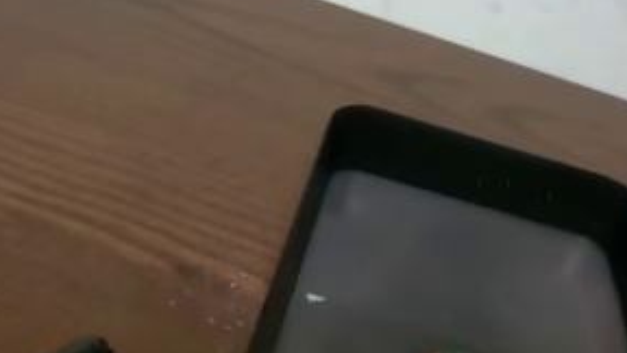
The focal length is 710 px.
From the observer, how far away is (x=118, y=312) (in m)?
0.31

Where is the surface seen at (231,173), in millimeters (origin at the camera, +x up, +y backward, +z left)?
(2, -400, 43)

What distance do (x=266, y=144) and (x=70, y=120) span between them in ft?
0.35

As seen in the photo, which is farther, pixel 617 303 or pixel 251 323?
pixel 617 303

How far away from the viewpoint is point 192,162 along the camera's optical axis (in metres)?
0.40

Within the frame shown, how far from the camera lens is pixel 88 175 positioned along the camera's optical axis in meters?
0.38

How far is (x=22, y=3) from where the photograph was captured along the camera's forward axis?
1.632ft

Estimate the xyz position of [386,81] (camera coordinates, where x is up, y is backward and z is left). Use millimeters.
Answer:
(70, -520, -55)

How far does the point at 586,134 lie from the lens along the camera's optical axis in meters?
0.52

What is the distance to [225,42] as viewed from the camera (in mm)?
513

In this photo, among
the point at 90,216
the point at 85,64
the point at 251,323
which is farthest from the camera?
the point at 85,64

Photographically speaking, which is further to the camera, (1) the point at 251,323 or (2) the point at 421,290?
(2) the point at 421,290

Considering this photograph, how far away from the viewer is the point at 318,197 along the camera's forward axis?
381mm

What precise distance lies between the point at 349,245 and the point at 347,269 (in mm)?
17

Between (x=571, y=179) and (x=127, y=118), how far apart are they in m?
0.26

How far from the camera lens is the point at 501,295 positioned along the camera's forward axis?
14.25 inches

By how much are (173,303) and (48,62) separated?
0.20 metres

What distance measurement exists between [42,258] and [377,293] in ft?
0.49

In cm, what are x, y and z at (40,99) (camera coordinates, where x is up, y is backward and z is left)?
(4.4, -41.7, 15.0)

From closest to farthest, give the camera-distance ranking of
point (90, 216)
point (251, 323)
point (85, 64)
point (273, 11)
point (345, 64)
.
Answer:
point (251, 323) → point (90, 216) → point (85, 64) → point (345, 64) → point (273, 11)

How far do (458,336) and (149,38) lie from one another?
0.970 feet

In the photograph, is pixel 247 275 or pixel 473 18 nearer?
pixel 247 275

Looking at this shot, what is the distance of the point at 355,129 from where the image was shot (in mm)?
401
